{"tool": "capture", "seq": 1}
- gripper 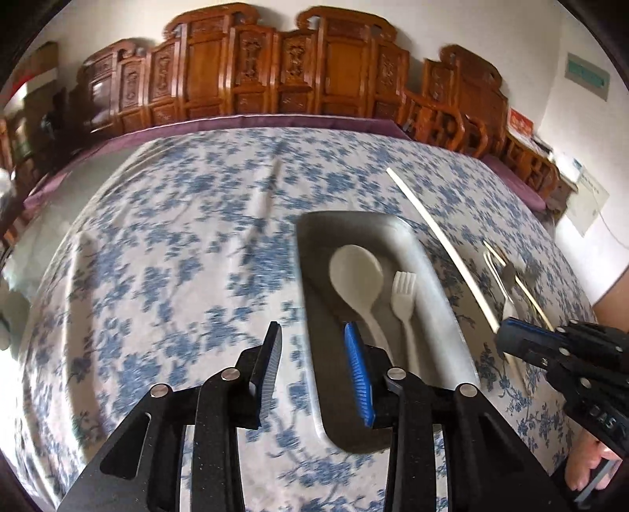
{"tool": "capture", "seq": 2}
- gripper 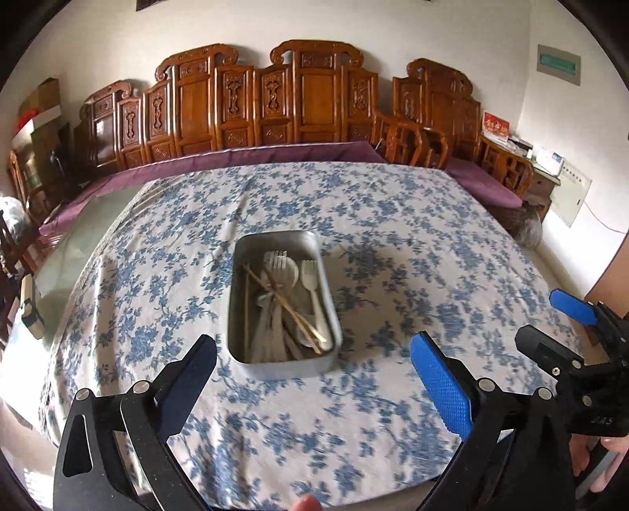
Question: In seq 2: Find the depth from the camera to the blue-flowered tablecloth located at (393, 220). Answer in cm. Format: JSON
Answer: {"value_cm": 50.0}

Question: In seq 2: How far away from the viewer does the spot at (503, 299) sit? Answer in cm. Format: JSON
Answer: {"value_cm": 35.0}

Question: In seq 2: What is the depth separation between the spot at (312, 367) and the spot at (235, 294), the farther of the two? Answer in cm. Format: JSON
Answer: {"value_cm": 6.2}

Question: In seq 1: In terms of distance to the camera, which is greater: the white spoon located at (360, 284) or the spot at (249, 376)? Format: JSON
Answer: {"value": "white spoon located at (360, 284)"}

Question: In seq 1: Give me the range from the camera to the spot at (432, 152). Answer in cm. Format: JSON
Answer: {"value_cm": 57.4}

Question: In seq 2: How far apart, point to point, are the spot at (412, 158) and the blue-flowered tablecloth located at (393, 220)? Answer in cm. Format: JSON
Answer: {"value_cm": 59.1}

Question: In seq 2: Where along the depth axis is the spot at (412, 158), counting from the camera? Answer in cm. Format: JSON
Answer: {"value_cm": 89.7}

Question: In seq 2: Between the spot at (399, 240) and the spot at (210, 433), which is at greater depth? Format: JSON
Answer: {"value": "spot at (399, 240)"}

